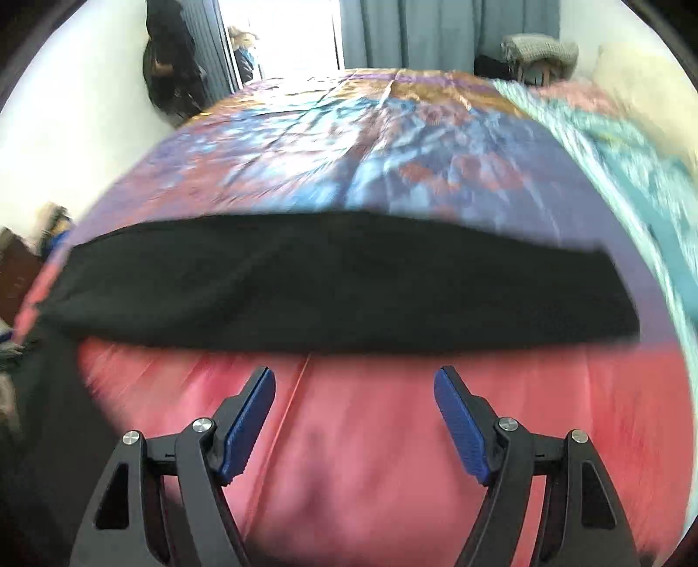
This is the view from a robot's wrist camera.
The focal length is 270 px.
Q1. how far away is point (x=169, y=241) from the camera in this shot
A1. 0.284 m

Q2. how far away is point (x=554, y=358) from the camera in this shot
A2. 0.165 m

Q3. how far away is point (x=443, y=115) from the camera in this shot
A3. 0.478 m

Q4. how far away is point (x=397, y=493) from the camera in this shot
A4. 0.133 m

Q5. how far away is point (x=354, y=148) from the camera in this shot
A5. 0.377 m

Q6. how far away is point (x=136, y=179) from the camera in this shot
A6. 0.489 m

